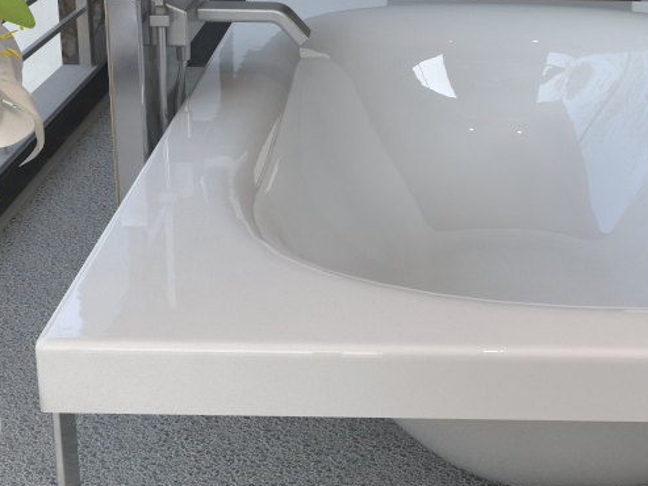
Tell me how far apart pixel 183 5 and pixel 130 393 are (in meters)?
0.95

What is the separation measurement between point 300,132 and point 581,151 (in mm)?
914

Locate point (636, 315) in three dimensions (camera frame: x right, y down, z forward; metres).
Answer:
(0.35, 0.08, 1.30)

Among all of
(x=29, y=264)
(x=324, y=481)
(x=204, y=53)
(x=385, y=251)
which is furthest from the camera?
(x=204, y=53)

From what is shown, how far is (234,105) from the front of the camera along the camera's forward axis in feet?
6.82

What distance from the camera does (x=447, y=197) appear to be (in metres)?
2.83

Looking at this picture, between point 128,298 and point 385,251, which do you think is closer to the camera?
point 128,298

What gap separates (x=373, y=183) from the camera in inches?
106

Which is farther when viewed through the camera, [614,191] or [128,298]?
[614,191]

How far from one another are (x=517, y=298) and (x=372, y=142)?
0.56m

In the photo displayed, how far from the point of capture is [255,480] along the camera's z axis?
1.90m

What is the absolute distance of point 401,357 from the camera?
1239 millimetres

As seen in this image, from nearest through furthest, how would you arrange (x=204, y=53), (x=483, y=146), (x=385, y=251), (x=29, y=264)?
(x=385, y=251) → (x=29, y=264) → (x=483, y=146) → (x=204, y=53)

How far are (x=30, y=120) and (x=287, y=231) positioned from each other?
0.89m

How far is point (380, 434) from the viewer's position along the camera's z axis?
6.64 ft

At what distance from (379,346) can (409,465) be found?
0.74 metres

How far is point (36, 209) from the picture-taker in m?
3.00

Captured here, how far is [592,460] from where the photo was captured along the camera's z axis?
62.5 inches

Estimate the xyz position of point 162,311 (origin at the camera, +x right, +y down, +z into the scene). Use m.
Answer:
(-0.18, 0.08, 1.32)

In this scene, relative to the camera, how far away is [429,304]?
133 centimetres

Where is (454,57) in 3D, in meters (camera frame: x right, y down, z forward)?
(0.32, -0.46, 2.87)

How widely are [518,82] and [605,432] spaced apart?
4.95ft
